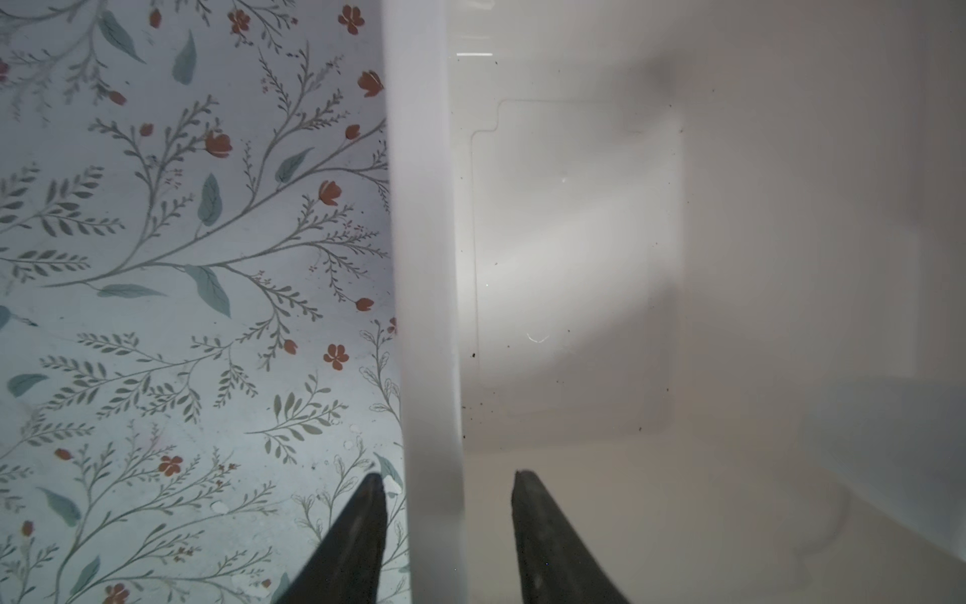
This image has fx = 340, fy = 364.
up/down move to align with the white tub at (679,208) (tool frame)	up: 1.1 inches
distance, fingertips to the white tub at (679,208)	10.7 inches
